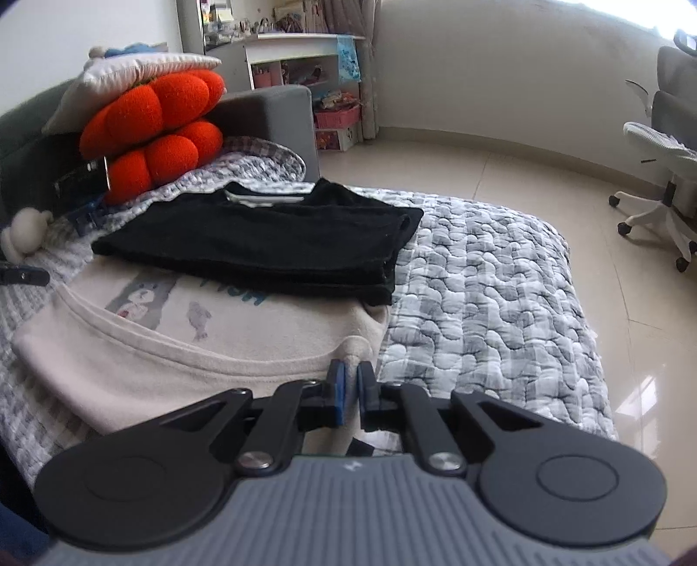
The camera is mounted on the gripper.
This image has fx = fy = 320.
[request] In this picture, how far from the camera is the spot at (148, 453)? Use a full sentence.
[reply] The camera's distance to the spot at (148, 453) comes out to 5.1cm.
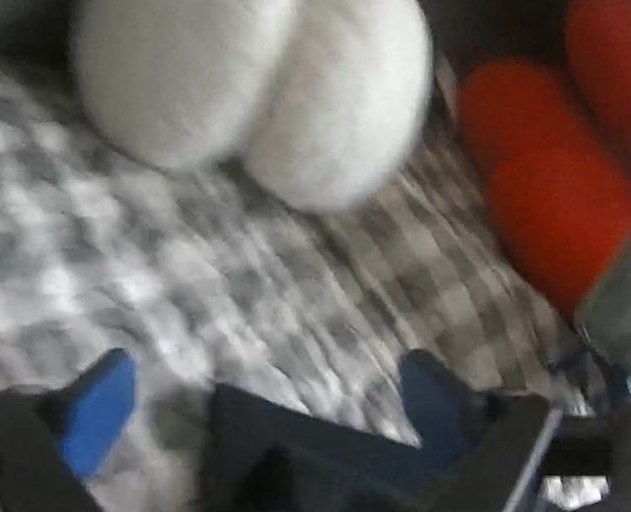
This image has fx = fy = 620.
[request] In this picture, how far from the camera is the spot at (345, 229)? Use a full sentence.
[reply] The camera's distance to the spot at (345, 229) comes out to 29.3cm.
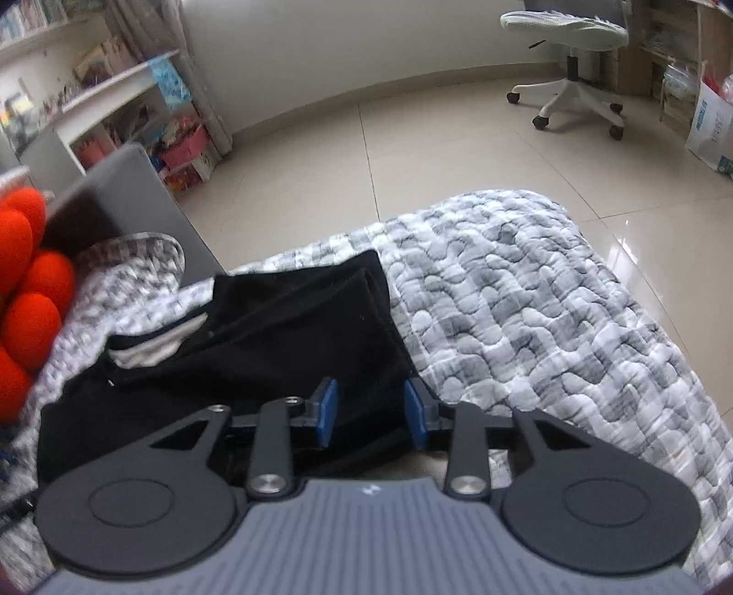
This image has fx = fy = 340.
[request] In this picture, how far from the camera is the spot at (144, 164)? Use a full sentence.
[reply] The camera's distance to the spot at (144, 164) comes out to 50.3cm.
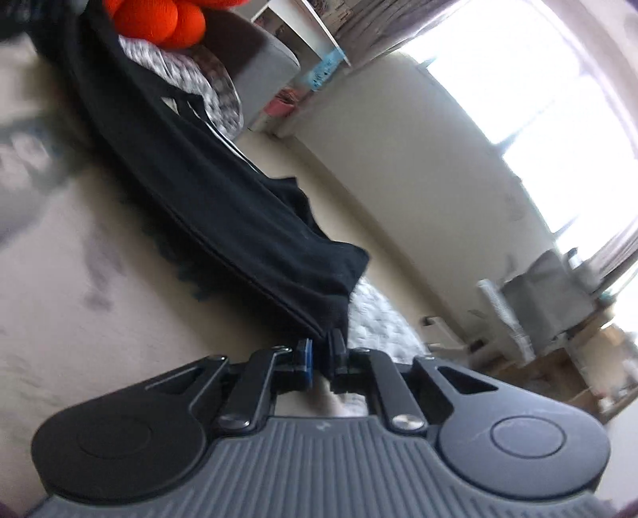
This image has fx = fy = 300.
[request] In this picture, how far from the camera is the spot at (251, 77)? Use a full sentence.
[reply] The camera's distance to the spot at (251, 77) comes out to 50.2cm.
